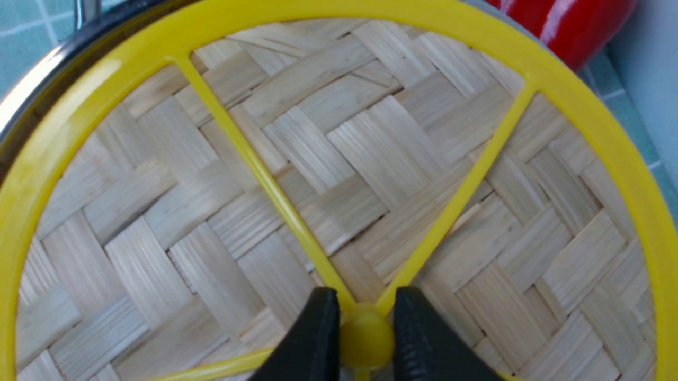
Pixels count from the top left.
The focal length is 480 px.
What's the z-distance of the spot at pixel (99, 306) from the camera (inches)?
5.2 in.
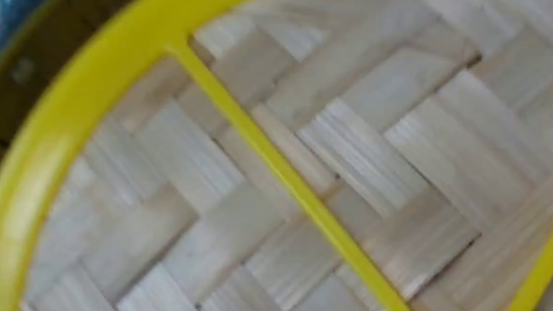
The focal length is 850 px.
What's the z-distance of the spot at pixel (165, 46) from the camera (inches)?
7.7 in.
